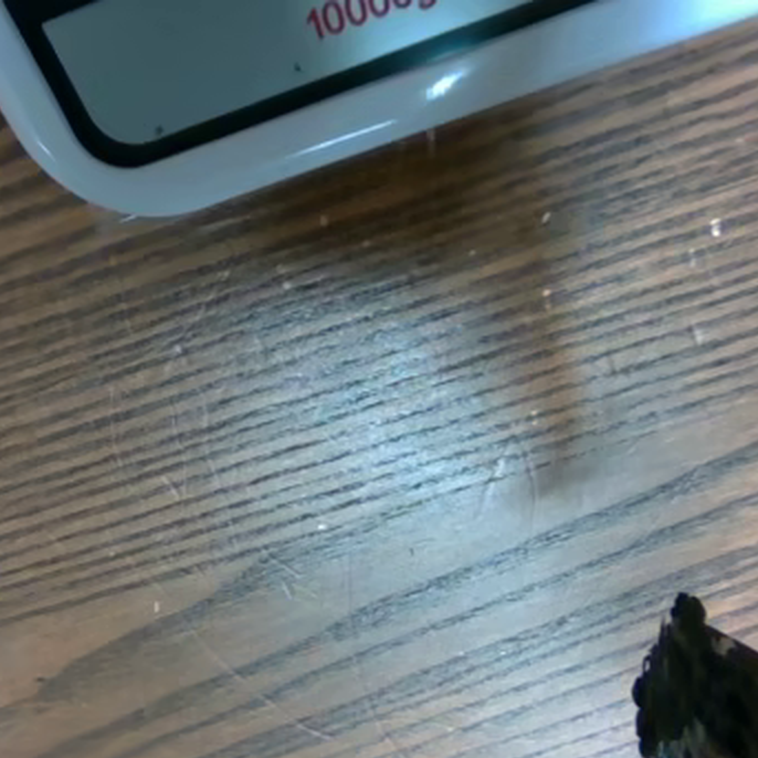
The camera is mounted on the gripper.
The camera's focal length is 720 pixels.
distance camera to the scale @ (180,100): 6.5 centimeters
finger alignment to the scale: Left by 1.2 centimeters; up by 6.8 centimeters
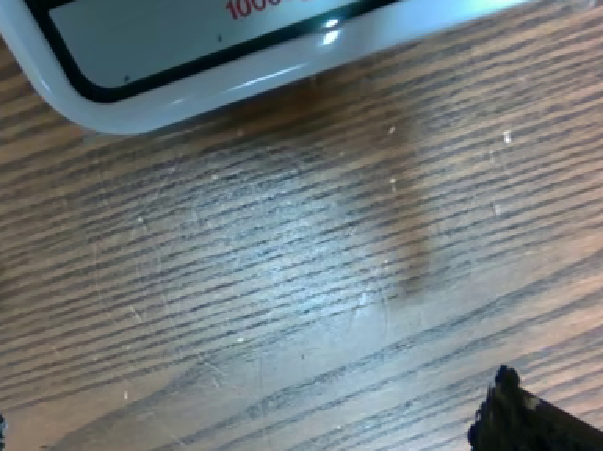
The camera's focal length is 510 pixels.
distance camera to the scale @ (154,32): 6.6 centimeters
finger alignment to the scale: Left by 1.1 centimeters; up by 6.6 centimeters
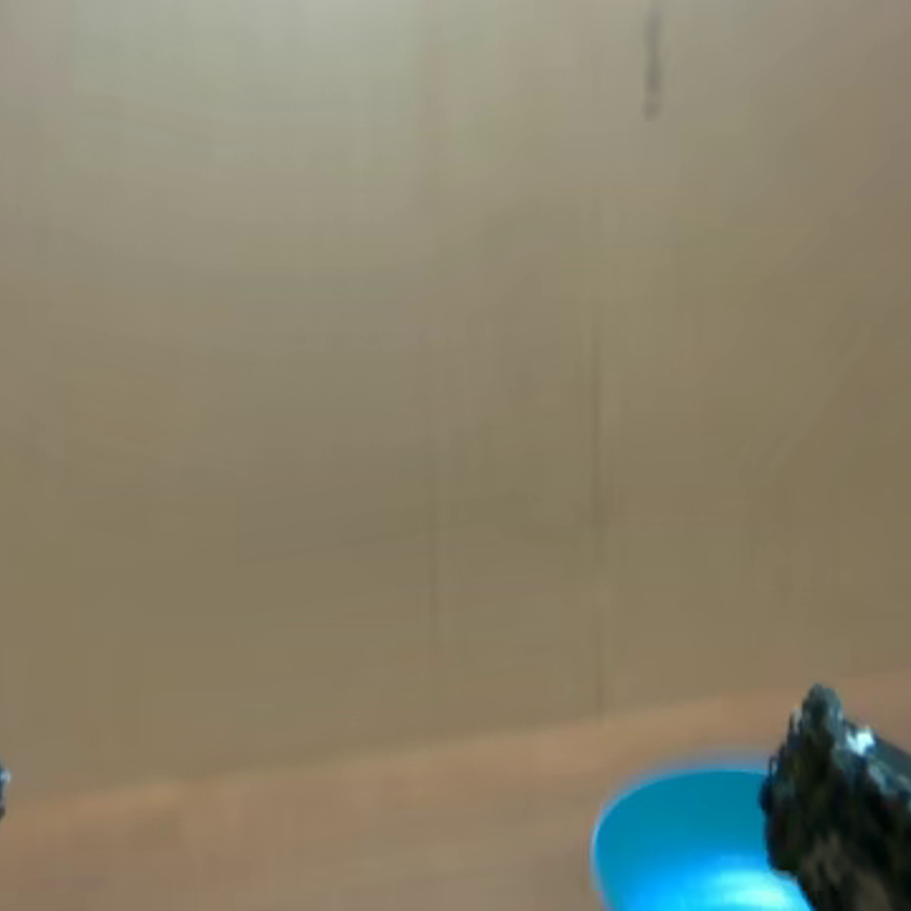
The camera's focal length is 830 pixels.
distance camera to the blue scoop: 45.1 centimeters
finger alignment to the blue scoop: Right by 15.5 centimeters; down by 32.4 centimeters
